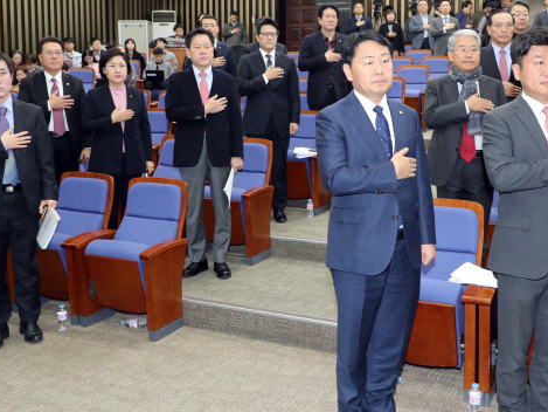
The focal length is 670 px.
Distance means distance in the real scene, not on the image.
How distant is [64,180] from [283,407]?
205cm

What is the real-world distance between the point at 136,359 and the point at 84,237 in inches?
30.5

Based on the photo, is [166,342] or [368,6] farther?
[368,6]

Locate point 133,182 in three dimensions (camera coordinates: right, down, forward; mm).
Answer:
(-788, -135, 3776)

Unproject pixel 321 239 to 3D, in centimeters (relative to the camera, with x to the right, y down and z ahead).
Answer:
(30, 21, 424)

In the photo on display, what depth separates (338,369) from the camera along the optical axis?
7.33 ft

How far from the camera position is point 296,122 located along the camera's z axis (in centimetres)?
477

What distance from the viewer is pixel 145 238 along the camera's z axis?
3579mm

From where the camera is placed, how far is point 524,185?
80.2 inches

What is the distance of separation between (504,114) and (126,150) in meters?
2.51

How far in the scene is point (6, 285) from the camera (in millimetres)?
3409

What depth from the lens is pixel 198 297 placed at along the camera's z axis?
3.62 meters

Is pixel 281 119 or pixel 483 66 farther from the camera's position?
pixel 281 119

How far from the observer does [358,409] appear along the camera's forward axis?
87.8 inches

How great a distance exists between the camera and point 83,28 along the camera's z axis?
1343 cm

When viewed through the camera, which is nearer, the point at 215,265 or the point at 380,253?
the point at 380,253

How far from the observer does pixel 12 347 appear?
3350 mm

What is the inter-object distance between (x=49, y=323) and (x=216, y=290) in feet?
3.03

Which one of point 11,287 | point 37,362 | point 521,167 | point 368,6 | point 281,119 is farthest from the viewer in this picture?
point 368,6

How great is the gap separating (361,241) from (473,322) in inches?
30.7

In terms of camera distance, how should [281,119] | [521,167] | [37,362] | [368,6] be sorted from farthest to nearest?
[368,6], [281,119], [37,362], [521,167]

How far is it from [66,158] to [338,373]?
8.64ft

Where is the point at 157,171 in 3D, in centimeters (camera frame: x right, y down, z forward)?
(-77, -23, 443)
